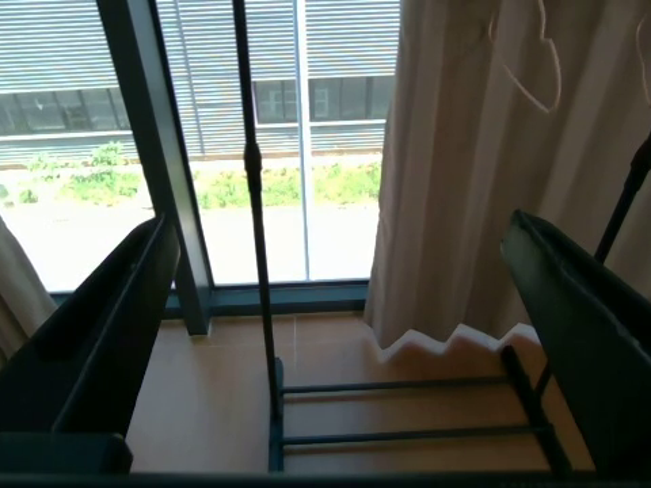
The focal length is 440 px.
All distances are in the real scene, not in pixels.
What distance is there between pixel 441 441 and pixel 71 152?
4.392 ft

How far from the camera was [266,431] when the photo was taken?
4.136ft

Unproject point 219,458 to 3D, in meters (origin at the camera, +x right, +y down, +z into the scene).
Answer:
(-0.292, 0.586, 1.190)

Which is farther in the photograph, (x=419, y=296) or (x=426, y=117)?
(x=419, y=296)

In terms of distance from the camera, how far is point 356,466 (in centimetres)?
115.3

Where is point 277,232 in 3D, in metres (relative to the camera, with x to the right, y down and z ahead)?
(-0.165, -0.040, 1.481)

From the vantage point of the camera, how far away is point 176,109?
1.187m

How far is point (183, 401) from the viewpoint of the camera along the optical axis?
1.341 m

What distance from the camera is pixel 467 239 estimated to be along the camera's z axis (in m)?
1.201

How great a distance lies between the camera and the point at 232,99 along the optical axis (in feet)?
3.897

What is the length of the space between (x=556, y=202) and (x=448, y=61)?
1.625 ft

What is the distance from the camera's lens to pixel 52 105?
3.870 feet

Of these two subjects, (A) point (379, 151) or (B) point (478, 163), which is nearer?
(B) point (478, 163)

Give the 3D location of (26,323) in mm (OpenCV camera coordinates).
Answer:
(-898, 238, 1283)

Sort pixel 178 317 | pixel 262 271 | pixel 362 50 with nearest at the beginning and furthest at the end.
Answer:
pixel 262 271
pixel 362 50
pixel 178 317

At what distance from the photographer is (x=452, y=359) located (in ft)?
4.673

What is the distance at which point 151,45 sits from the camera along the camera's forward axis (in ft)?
3.260

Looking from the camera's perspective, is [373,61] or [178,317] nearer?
[373,61]

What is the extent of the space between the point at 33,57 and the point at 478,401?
1.529 m

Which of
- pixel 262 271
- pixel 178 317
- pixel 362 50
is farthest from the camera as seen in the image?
pixel 178 317

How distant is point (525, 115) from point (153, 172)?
903mm

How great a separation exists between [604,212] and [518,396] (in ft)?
1.871

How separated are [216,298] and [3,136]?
0.821m
